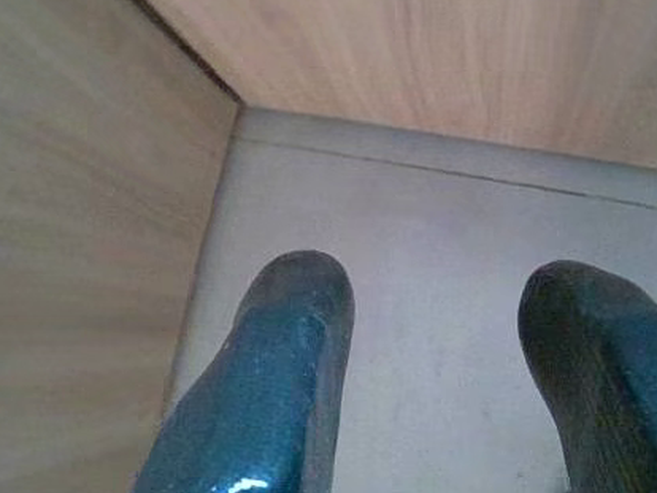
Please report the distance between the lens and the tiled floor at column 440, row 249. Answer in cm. 70.3 cm
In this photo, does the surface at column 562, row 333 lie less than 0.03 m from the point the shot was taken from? no
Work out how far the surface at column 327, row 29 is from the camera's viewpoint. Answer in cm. 49.5 cm
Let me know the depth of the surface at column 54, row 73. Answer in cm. 47.4 cm
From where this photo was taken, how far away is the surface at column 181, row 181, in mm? 671 mm
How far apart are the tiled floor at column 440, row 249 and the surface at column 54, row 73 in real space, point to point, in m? 0.413 m
